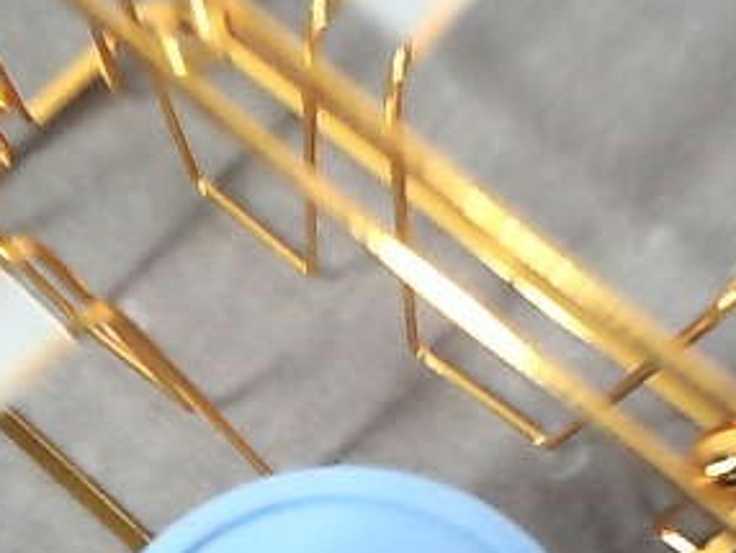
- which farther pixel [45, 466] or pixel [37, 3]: pixel [37, 3]
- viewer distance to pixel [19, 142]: 348 mm
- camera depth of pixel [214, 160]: 343 mm
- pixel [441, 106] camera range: 343 mm
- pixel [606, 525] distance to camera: 299 mm
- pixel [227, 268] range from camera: 331 mm
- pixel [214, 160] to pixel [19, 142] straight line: 59 mm
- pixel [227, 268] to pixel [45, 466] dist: 75 mm
